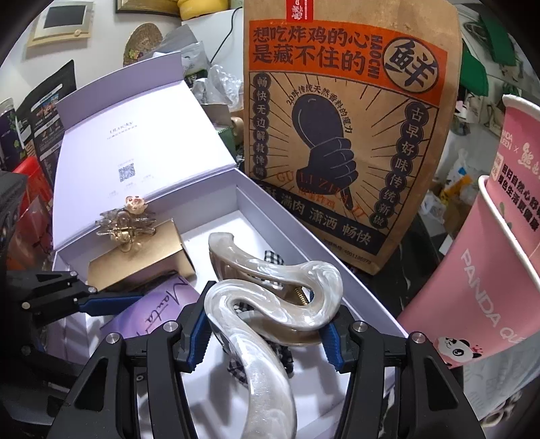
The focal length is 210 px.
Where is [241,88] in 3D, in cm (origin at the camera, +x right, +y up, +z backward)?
(-4.5, 25.9, -31.5)

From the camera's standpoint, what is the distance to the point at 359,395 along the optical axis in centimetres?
4.2

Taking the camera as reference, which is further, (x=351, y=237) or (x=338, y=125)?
(x=351, y=237)

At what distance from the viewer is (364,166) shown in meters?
0.13

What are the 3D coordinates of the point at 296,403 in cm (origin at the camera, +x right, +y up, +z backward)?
(2.1, -11.6, -10.3)

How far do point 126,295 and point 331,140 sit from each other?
192 millimetres

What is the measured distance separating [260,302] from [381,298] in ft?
0.43

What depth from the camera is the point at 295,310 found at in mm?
84

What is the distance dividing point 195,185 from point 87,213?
4.80 inches

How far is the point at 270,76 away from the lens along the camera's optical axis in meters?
0.12

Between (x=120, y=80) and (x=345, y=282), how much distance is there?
1.266 feet

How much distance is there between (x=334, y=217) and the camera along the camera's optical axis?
0.17 m

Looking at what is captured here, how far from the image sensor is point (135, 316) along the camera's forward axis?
0.418 ft

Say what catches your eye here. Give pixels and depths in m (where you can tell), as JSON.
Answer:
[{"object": "pearl clip", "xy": [270, 304], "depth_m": 0.086}, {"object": "checked scrunchie", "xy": [270, 257]}]

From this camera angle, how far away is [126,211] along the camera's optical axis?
0.507ft

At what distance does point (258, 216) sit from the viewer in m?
0.20

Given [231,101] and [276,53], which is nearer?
[276,53]

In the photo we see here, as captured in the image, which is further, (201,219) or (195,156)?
(201,219)
